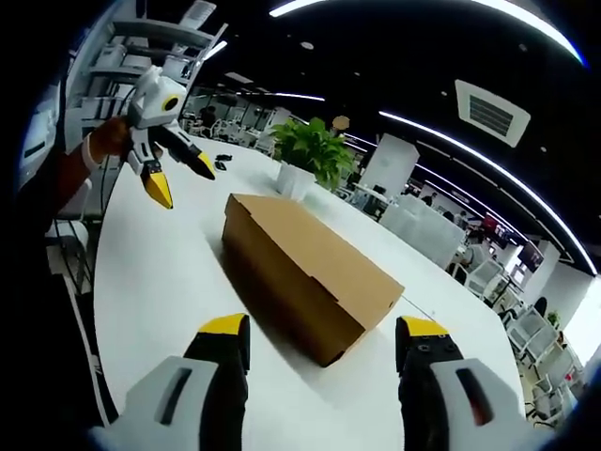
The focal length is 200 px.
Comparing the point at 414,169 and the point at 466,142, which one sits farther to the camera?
the point at 414,169

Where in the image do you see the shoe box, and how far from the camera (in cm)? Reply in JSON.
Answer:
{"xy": [305, 272], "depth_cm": 21.6}

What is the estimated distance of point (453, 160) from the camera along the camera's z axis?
4588 mm

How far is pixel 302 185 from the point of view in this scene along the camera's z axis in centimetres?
76.4

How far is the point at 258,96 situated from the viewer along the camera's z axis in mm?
4935

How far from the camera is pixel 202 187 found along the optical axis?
1.685 ft

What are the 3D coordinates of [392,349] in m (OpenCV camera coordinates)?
(0.133, 0.206, 0.276)

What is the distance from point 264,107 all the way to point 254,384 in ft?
21.13

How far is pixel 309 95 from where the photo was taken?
4.63 meters

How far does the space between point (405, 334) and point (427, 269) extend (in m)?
0.83

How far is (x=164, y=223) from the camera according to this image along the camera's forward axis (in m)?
0.30

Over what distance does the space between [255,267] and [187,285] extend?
10.6 centimetres

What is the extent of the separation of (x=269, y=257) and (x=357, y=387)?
0.693ft

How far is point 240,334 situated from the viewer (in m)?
0.09

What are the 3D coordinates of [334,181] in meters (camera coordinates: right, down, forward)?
(0.081, -0.190, 0.781)

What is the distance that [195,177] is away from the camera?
556mm

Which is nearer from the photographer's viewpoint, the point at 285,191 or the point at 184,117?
the point at 285,191

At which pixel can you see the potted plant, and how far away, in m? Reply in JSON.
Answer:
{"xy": [310, 155], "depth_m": 0.695}

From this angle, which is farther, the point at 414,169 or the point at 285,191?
the point at 414,169
